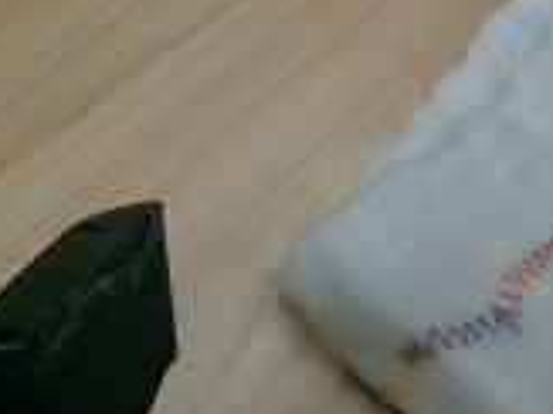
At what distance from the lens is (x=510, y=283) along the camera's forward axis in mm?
127

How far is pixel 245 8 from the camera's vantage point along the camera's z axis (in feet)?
0.59

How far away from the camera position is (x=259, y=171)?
0.15 meters

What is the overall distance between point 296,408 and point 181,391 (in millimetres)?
21

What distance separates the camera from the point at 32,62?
0.587ft

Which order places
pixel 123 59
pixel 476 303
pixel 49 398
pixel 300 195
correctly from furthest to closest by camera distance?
pixel 123 59
pixel 300 195
pixel 476 303
pixel 49 398

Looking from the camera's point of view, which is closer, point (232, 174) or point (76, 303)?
point (76, 303)

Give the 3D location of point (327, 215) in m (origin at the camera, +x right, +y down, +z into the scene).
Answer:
(0.010, 0.002, 0.138)

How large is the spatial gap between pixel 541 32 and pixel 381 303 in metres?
0.08

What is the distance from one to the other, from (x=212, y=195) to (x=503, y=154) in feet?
0.20

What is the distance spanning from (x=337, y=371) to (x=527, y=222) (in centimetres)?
4.5

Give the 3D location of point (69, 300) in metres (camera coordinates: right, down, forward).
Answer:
(-0.021, 0.010, 0.078)

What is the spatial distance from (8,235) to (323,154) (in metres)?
0.07

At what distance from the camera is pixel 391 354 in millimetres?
125

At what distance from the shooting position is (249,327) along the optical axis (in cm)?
13.8

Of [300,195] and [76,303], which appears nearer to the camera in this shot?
[76,303]

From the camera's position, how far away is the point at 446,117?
155 millimetres

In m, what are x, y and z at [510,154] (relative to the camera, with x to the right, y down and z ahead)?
(0.046, -0.010, 0.143)

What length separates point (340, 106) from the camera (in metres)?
0.16

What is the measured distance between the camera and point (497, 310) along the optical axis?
125mm

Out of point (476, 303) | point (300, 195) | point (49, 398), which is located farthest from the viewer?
point (300, 195)

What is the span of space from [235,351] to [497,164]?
62 mm

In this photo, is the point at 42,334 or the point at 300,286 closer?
the point at 42,334
